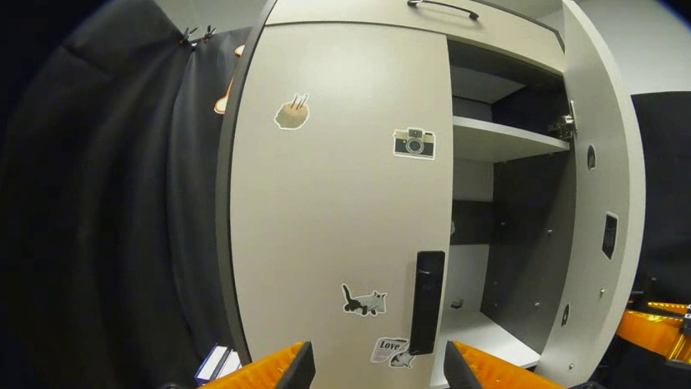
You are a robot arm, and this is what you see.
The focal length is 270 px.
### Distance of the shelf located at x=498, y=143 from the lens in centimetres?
39 centimeters

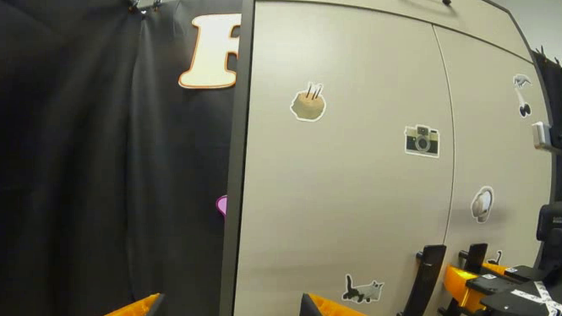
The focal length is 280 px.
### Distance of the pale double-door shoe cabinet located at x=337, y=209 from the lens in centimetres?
28 centimeters

